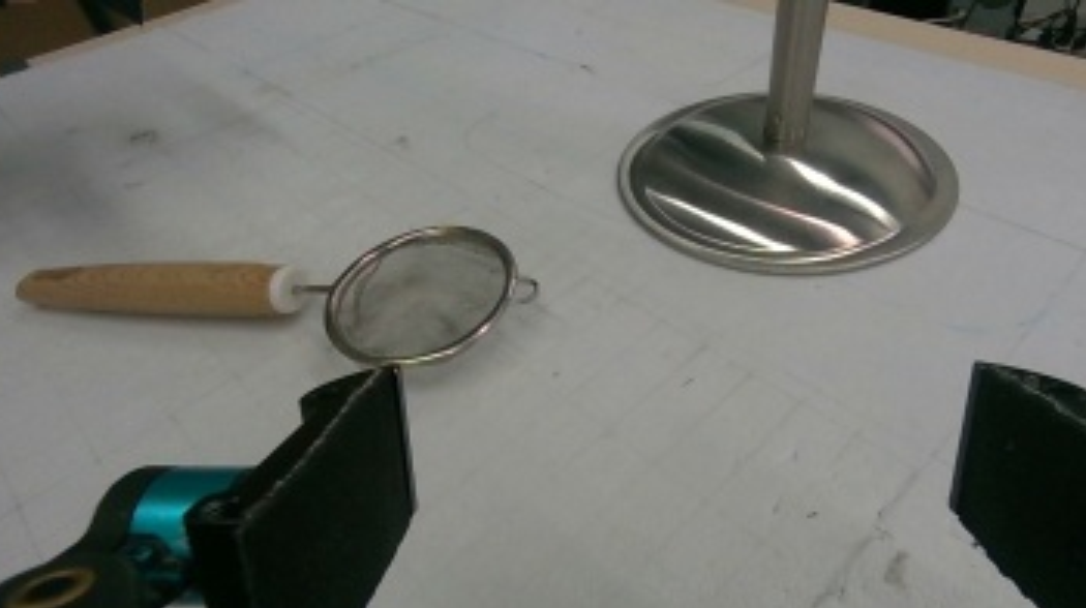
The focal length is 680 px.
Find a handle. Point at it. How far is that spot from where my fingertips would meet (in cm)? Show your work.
Where the fingertips would meet: pixel (663, 411), depth ≈ 11.2 cm
Handle: pixel (212, 286), depth ≈ 24.8 cm
Forward = object depth - fingertip depth = 24.8 - 11.2 = 13.6 cm
Right of the fingertips ≈ -15.6 cm
Down from the fingertips ≈ -3.8 cm
Total distance = √(forward² + right² + down²) = √(13.6² + (-15.6)² + (-3.8)²) = 21.0 cm
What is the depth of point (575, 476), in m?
0.200
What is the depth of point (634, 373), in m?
0.226
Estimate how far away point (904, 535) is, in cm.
17.8
